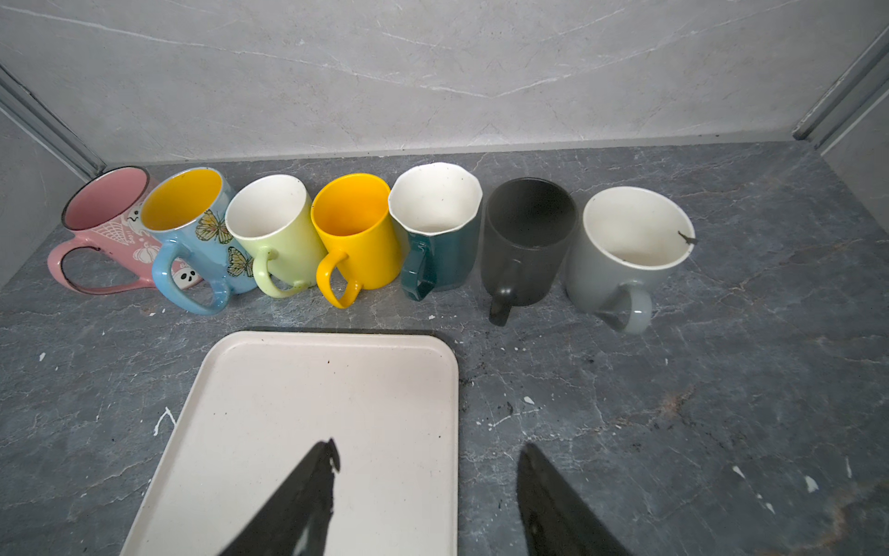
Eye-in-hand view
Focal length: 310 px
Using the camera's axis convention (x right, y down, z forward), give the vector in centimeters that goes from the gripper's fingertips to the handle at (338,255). (-8.0, -7.0, 19.8)
